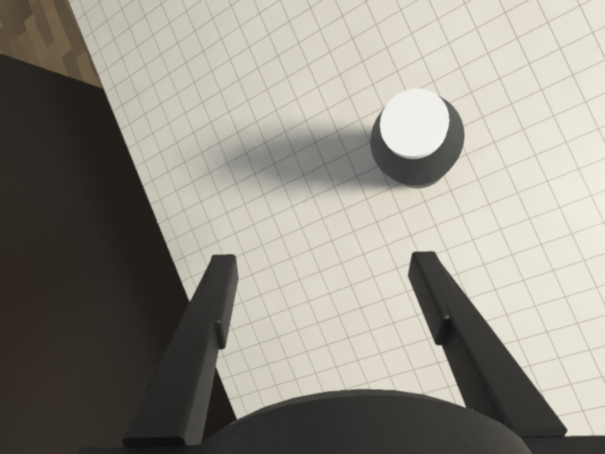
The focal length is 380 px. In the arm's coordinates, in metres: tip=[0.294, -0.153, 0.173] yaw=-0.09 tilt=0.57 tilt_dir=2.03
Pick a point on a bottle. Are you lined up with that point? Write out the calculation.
Bottle: at (417, 137)
Going straight down, the gripper lands at: (382, 225)
Error right in the picture ≈ 0.031 m
Error up in the picture ≈ 0.052 m
Picture right, in the arm's axes = (cos(yaw), sin(yaw)) = (cos(-0.09), sin(-0.09)) = (0.996, -0.090)
Picture up, in the arm's axes = (-sin(yaw), cos(yaw)) = (0.090, 0.996)
Move = error right × picture right + error up × picture up = 0.031 × (0.996, -0.090) + 0.052 × (0.090, 0.996) = (0.036, 0.049) m
Goal = tip + move = (0.294, -0.153) + (0.036, 0.049) = (0.330, -0.104) m
Length of the move = √(0.036² + 0.049²) = 0.061 m
Lined up (within 0.02 m)? 0.061 ≥ 0.02, so no
